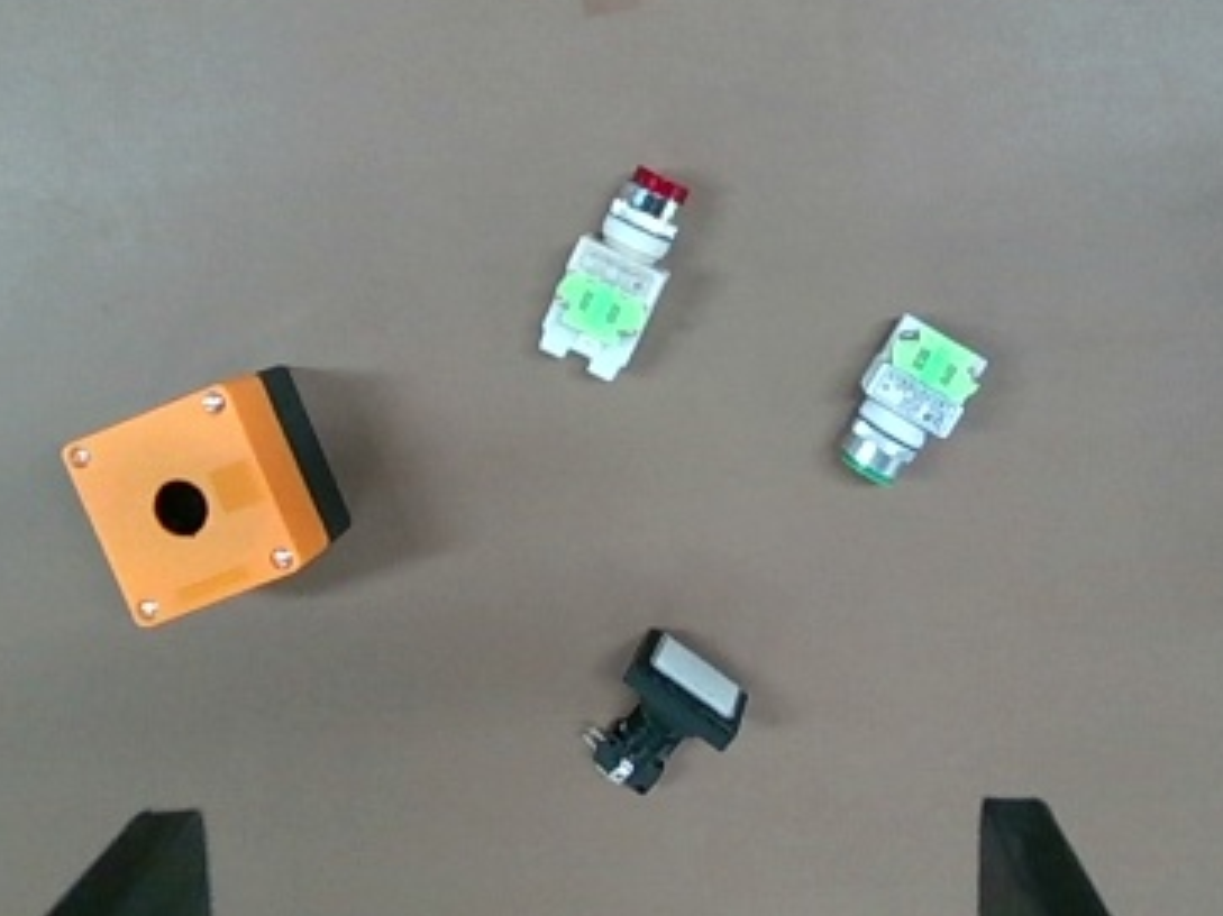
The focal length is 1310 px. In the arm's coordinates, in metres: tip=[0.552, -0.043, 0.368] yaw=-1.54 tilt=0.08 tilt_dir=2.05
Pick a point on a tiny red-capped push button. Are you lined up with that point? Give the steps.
Tiny red-capped push button: at (614, 281)
Going straight down, the gripper lands at: (724, 381)
Error right in the picture ≈ -0.041 m
Error up in the picture ≈ 0.044 m
Picture right, in the arm's axes = (cos(yaw), sin(yaw)) = (cos(-1.54), sin(-1.54)) = (0.031, -1.000)
Picture up, in the arm's axes = (-sin(yaw), cos(yaw)) = (1.000, 0.031)
Move = error right × picture right + error up × picture up = -0.041 × (0.031, -1.000) + 0.044 × (1.000, 0.031) = (0.043, 0.042) m
New position = tip + move = (0.552, -0.043) + (0.043, 0.042) = (0.595, -0.001) m
Distance to move = √(0.043² + 0.042²) = 0.060 m
Lined up (within 0.02 m)? 0.060 ≥ 0.02, so no
